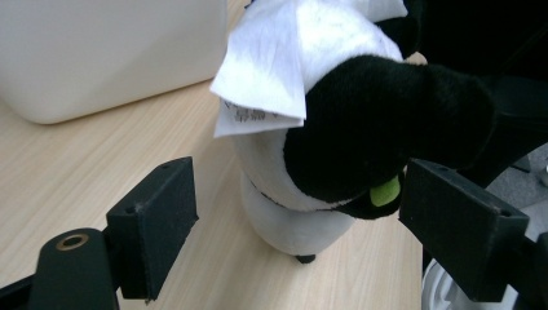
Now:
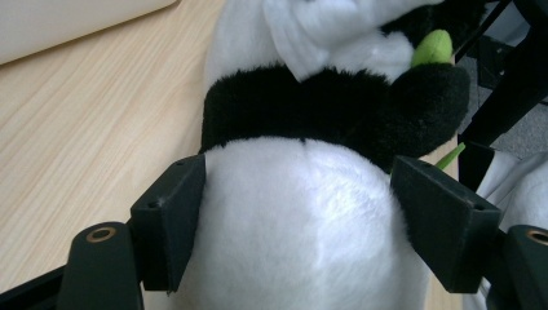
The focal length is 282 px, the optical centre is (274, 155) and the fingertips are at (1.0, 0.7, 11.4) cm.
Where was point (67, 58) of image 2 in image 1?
[132, 114]
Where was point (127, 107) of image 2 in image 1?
[174, 154]
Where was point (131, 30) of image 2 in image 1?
[179, 96]
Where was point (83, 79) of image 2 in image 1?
[143, 130]
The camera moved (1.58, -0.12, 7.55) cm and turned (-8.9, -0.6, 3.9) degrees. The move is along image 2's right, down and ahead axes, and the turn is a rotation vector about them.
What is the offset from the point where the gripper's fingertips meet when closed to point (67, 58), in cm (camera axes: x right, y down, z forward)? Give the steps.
Same point in image 1: (132, 114)
Lens distortion: small
With the camera's turn undone = (132, 114) rotated by (8.9, 0.6, -3.9) degrees = (127, 78)
Shift in x = 127 - 67 = 60 px
Pixels from centre = 127 - 274 = -147 px
Depth = (focal length * move right - pixels from centre * move ahead) / shift = (282 * 1.58 - (-147) * 7.55) / 60 = (445.56 - (-1109.85)) / 60 = 1555.41 / 60 = 25.9 cm
Right of the camera ~ -19.2 cm
Down from the camera ~ -9.0 cm
Offset = (right, down, depth) - fingertips = (-19.2, -9.0, 25.9) - (1.0, 0.7, 11.4) = (-20.2, -9.7, 14.5) cm
Is that point where the fingertips would close? no
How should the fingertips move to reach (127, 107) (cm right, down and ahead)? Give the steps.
Same point in image 1: (174, 154)
Lens distortion: small
With the camera's turn undone = (174, 154) rotated by (8.9, 0.6, -3.9) degrees = (175, 117)
Shift in x = 175 - 127 = 48 px
Pixels from centre = 175 - 274 = -99 px
Depth = (focal length * move right - pixels from centre * move ahead) / shift = (282 * 1.58 - (-99) * 7.55) / 48 = (445.56 - (-747.45)) / 48 = 1193.01 / 48 = 24.9 cm
Right of the camera = (x - centre x) * depth / focal length = (127 - 274) * 24.9 / 282 = -13.0 cm
Down from the camera = (y - centre y) * depth / focal length = (107 - 155) * 24.9 / 282 = -4.2 cm
Offset = (right, down, depth) - fingertips = (-13.0, -4.2, 24.9) - (1.0, 0.7, 11.4) = (-14.0, -4.9, 13.5) cm
Is that point where the fingertips would close? no
